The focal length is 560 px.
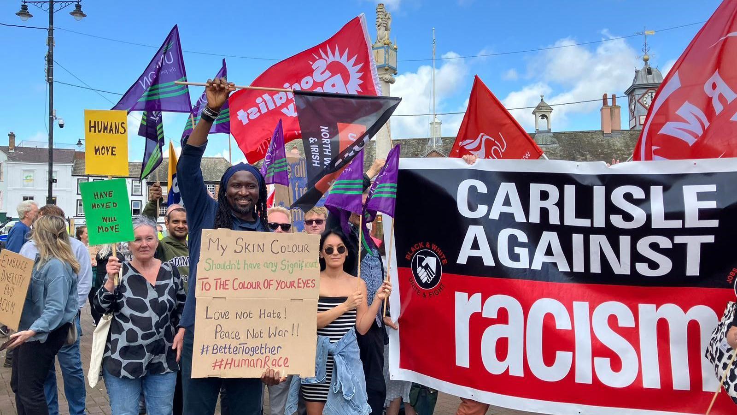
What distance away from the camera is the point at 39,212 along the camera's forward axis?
5.73m

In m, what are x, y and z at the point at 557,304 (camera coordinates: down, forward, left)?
(0.64, 3.72, -1.25)

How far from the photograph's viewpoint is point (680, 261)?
3568mm

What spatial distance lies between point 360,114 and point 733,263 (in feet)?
8.24

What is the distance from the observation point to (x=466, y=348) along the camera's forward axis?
3.84m

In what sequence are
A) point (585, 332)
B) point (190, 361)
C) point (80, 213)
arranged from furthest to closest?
1. point (80, 213)
2. point (585, 332)
3. point (190, 361)

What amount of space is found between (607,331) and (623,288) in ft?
0.96

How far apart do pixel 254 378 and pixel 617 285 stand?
236cm

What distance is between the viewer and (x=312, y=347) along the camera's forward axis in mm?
3066

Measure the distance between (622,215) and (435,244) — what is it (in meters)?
1.26

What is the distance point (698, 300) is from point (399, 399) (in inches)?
98.5

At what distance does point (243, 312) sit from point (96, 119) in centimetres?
210

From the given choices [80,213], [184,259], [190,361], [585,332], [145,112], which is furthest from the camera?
[80,213]

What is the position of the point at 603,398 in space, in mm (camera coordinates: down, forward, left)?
(1217, 3566, -1498)

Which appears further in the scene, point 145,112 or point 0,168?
point 0,168

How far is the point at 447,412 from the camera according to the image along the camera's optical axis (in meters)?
5.60

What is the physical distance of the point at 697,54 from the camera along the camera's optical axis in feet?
13.7

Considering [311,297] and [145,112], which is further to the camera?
[145,112]

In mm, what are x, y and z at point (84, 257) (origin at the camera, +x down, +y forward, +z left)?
(502, 5672, 2878)

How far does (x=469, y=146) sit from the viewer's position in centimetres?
509

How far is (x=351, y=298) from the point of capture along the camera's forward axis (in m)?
3.70

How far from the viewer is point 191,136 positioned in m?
3.04

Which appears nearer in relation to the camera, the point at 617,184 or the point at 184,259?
the point at 617,184
